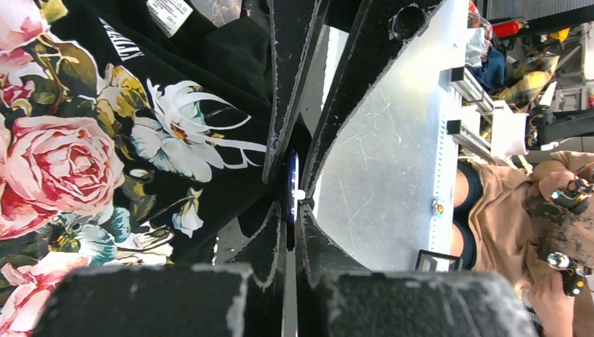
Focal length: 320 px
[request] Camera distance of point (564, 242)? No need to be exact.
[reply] Maybe 74 cm.
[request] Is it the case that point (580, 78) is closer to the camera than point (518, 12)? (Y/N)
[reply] N.
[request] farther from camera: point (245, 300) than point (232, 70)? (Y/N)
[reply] N.
